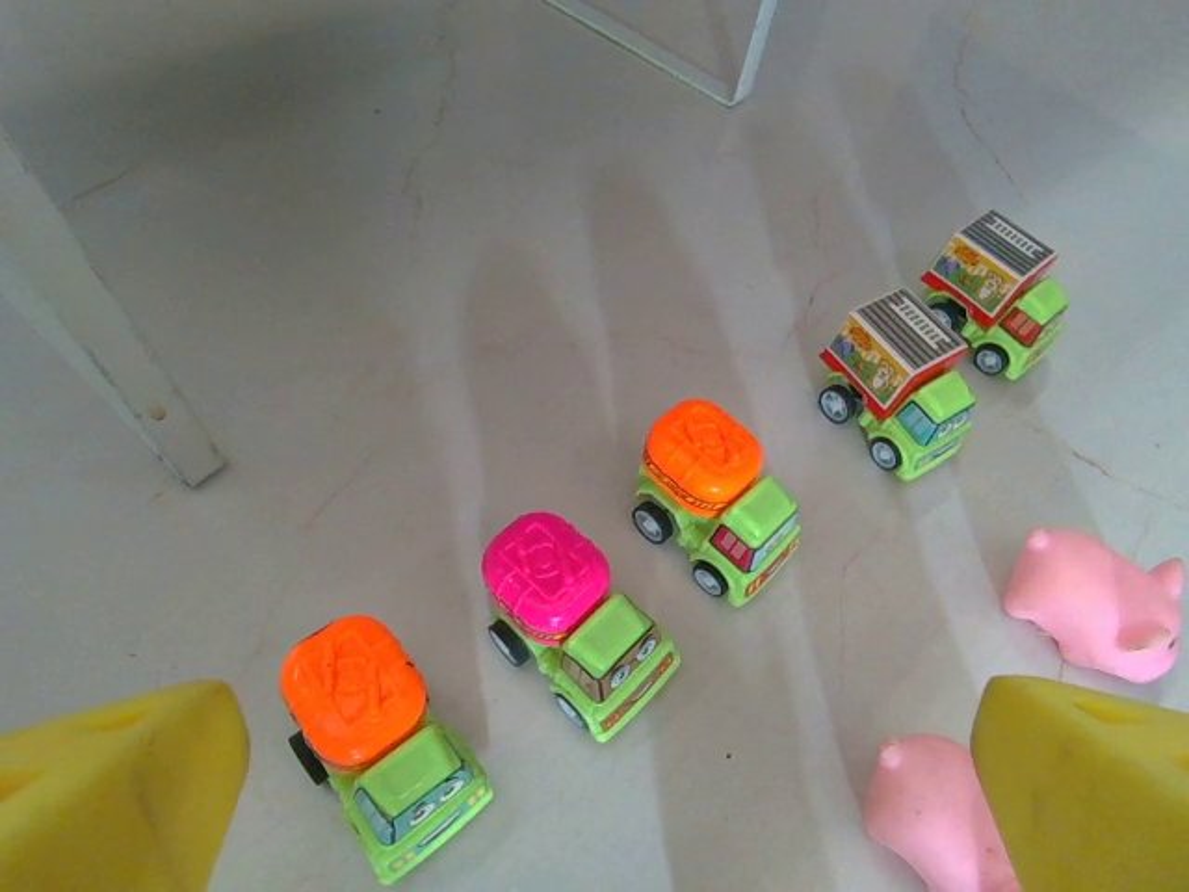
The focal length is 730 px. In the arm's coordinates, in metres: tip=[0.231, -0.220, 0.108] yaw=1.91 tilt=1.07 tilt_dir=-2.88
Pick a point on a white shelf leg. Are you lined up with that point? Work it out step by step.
White shelf leg: at (51, 283)
Where the gripper would land if it went straight down: (557, 827)
Offset right in the image ≈ -0.107 m
Offset up in the image ≈ 0.082 m
Image right, in the arm's axes = (cos(yaw), sin(yaw)) = (cos(1.91), sin(1.91)) = (-0.333, 0.943)
Image up, in the arm's axes = (-sin(yaw), cos(yaw)) = (-0.943, -0.333)
Move = offset right × image right + offset up × image up = -0.107 × (-0.333, 0.943) + 0.082 × (-0.943, -0.333) = (-0.042, -0.128) m
New position = tip + move = (0.231, -0.220) + (-0.042, -0.128) = (0.189, -0.348) m
Length of the move = √((-0.042)² + (-0.128)²) = 0.135 m
Lined up (within 0.02 m)? 0.135 ≥ 0.02, so no
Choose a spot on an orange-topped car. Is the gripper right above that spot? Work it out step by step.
Orange-topped car: at (703, 487)
Where the gripper would land if it went straight down: (557, 827)
Offset right in the image ≈ 0.033 m
Offset up in the image ≈ 0.073 m
Image right, in the arm's axes = (cos(yaw), sin(yaw)) = (cos(1.91), sin(1.91)) = (-0.333, 0.943)
Image up, in the arm's axes = (-sin(yaw), cos(yaw)) = (-0.943, -0.333)
Move = offset right × image right + offset up × image up = 0.033 × (-0.333, 0.943) + 0.073 × (-0.943, -0.333) = (-0.080, 0.007) m
New position = tip + move = (0.231, -0.220) + (-0.080, 0.007) = (0.151, -0.213) m
Length of the move = √((-0.080)² + 0.007²) = 0.080 m
Lined up (within 0.02 m)? 0.080 ≥ 0.02, so no
